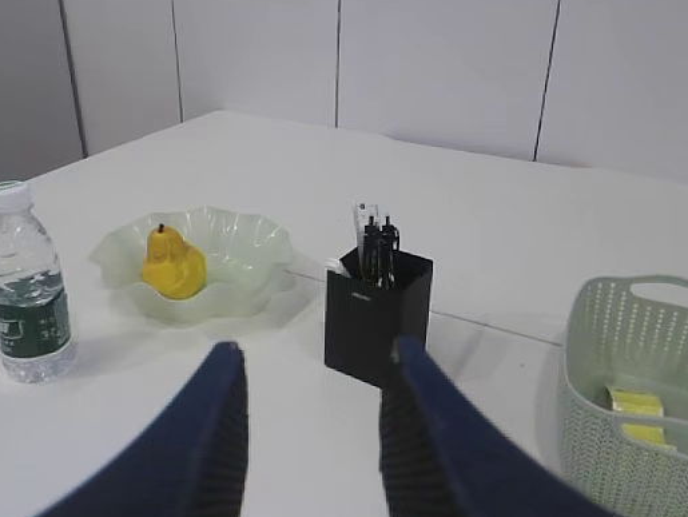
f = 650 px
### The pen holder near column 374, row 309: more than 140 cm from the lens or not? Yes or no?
no

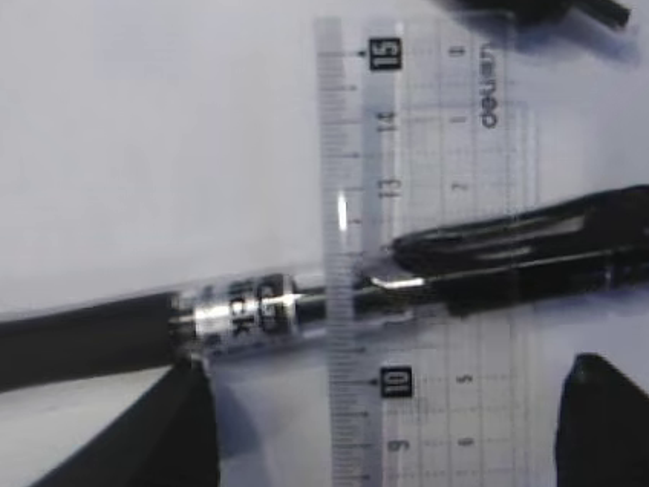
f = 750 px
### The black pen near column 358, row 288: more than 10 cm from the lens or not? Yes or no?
yes

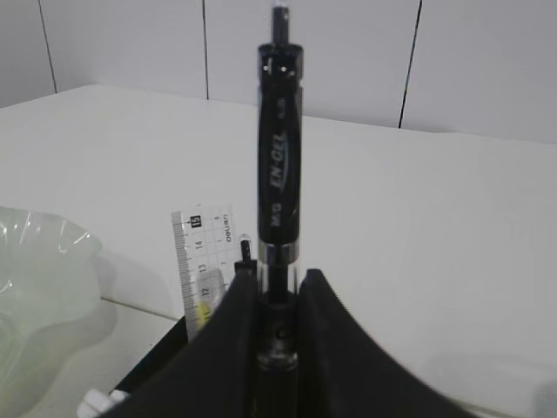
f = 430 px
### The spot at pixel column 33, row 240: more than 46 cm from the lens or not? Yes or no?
no

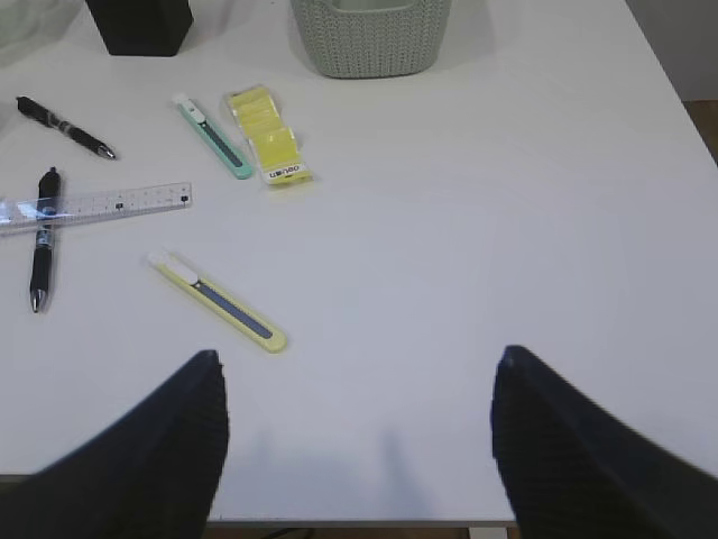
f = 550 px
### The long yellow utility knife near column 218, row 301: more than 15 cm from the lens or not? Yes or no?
yes

